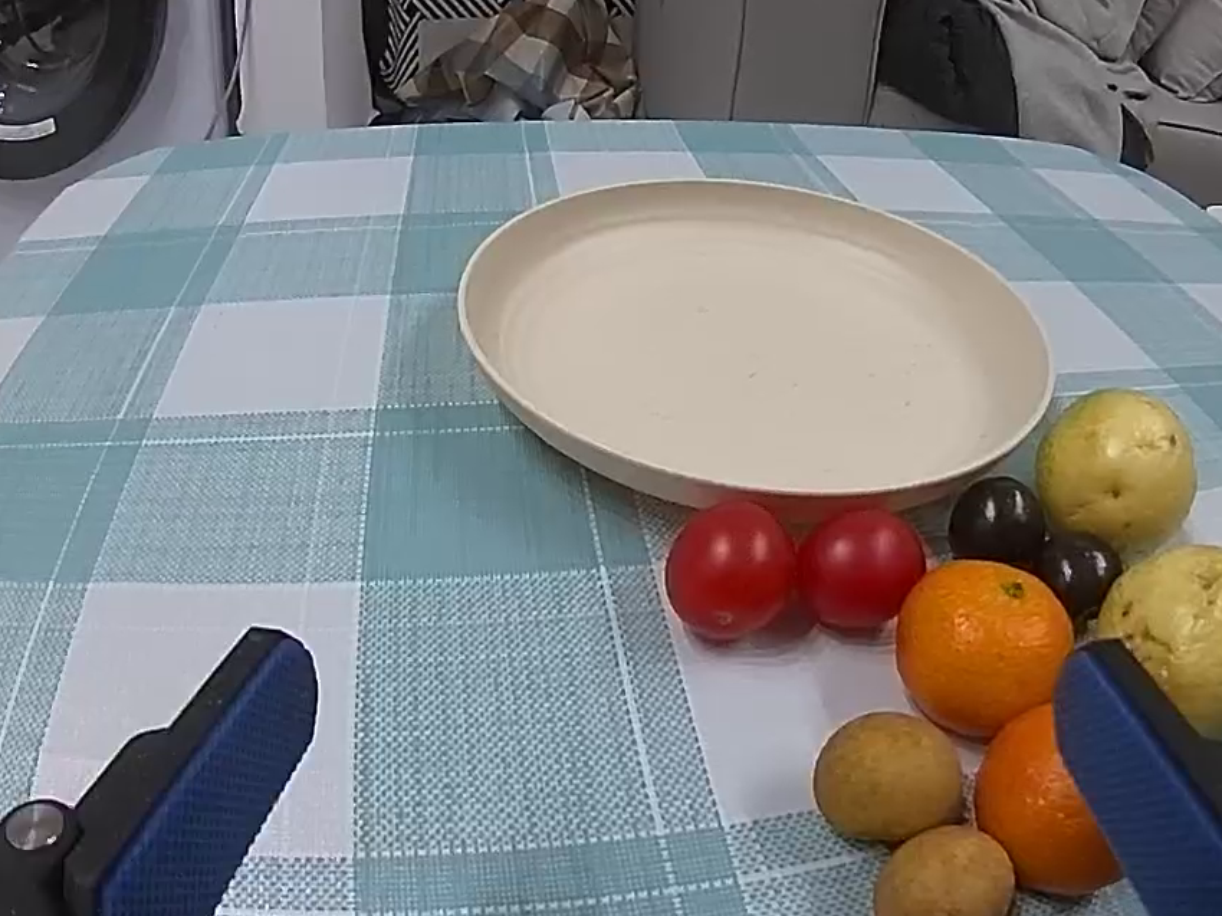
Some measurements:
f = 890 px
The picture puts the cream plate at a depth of 30.5 cm.
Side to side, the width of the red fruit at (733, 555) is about 3.0 cm.
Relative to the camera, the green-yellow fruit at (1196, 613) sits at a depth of 15.9 cm.
